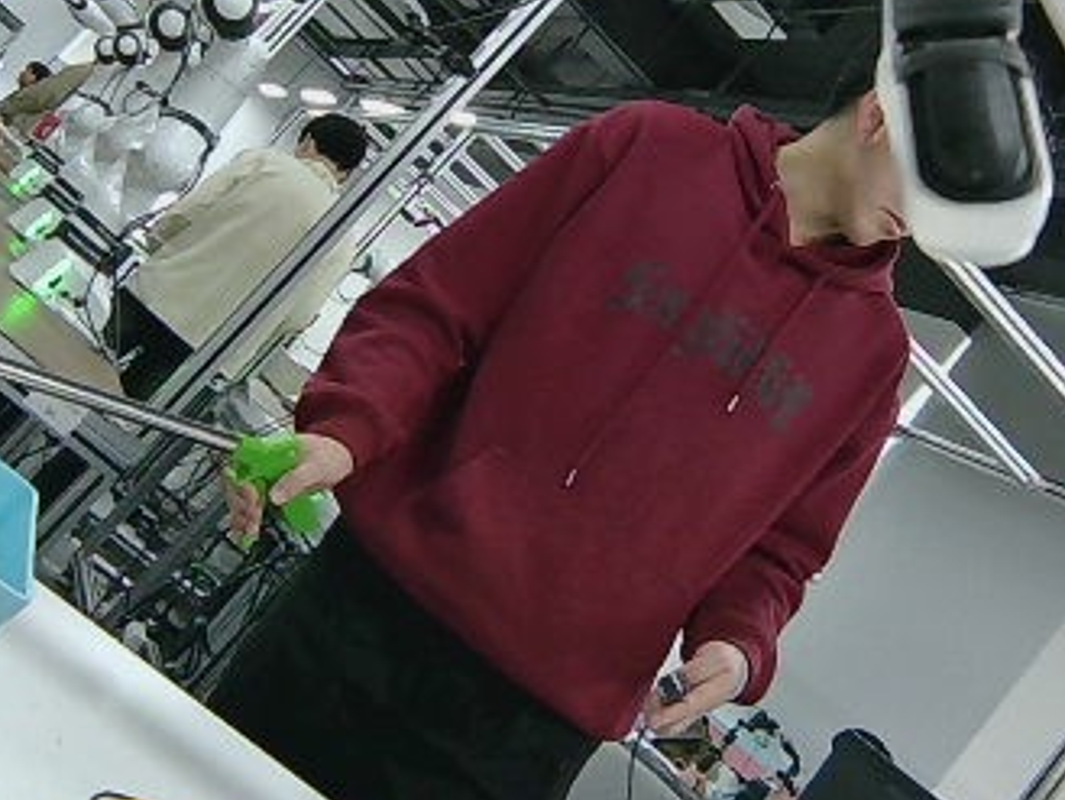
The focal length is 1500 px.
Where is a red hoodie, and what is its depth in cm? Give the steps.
Pixel: (613, 406)
Opposite edges: (441, 617), (812, 246)
Size in the image = sqrt((812 - 441)**2 + (617 - 246)**2) = 525 px
Real size ~ 54.3 cm
Distance = focal length * real size / size in the image = 1500 * 54.3 / 525 = 155.1 cm
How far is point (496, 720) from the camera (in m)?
1.532
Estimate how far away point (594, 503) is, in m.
1.532
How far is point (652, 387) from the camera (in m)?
1.553
